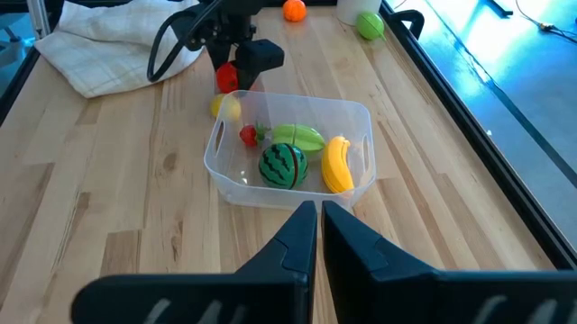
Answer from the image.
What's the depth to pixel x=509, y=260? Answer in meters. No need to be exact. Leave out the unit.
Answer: 0.37
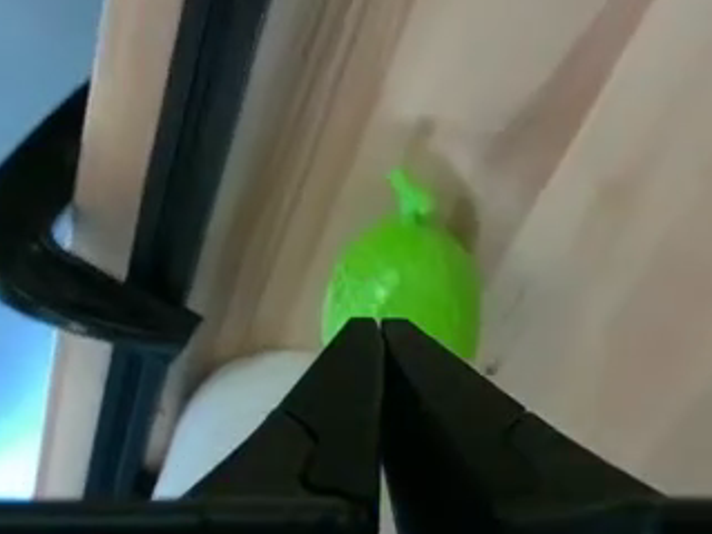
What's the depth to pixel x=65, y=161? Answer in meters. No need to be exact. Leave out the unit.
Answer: 0.23
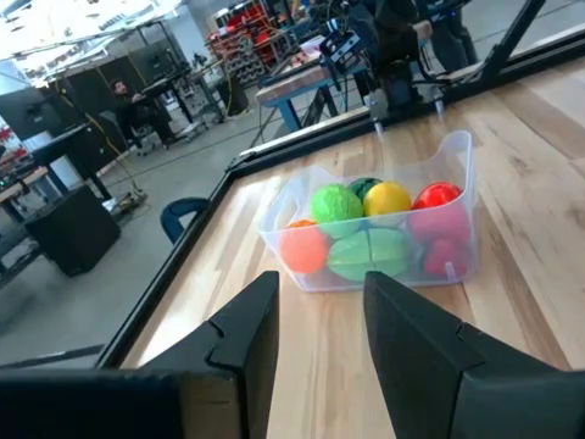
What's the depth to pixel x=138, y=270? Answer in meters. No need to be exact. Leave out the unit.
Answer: 2.78
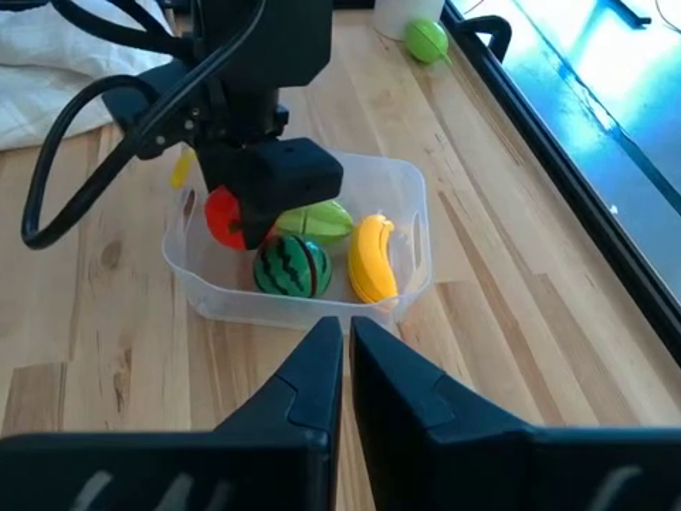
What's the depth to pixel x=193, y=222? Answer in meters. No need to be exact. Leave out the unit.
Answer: 0.40
